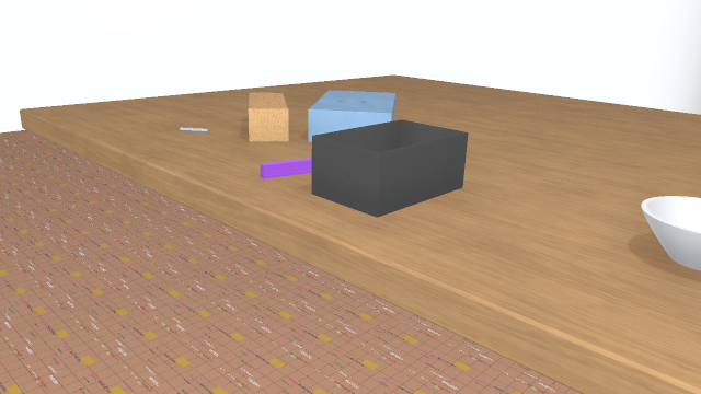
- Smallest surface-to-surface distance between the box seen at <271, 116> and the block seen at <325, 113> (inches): 1.0
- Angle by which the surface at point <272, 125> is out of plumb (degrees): 0
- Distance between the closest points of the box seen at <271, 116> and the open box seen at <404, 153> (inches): 6.6
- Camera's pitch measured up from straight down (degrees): 71
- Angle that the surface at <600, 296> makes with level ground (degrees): 0
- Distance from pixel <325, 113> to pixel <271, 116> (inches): 2.6
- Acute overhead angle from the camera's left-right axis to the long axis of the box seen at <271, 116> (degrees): 81
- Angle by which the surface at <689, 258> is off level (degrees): 51
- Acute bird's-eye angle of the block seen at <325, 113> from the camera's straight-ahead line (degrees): 5
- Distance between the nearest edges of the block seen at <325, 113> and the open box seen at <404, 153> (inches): 4.2
